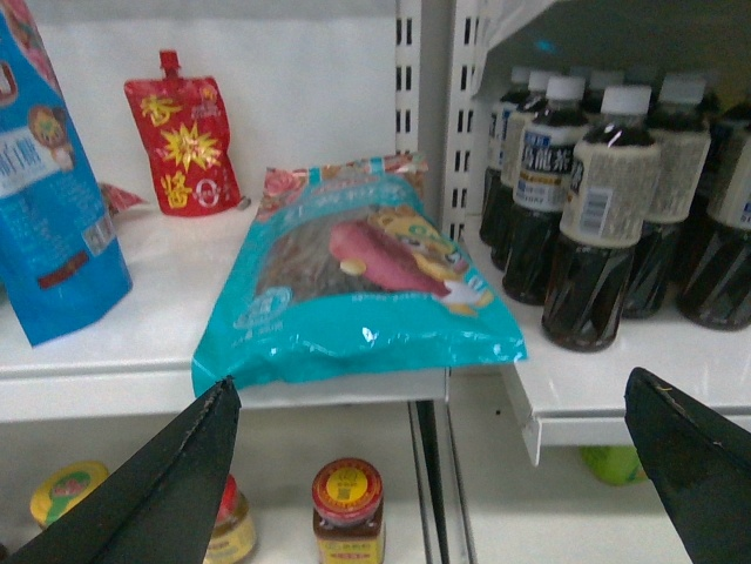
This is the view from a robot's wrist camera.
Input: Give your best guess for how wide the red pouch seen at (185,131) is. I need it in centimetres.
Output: 9.5 cm
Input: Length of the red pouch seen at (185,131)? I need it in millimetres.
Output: 175 mm
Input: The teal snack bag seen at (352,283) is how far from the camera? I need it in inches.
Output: 12.6 in
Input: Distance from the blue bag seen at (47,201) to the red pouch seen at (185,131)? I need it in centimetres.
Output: 22.4 cm
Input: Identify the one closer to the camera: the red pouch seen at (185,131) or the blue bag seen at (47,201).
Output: the blue bag
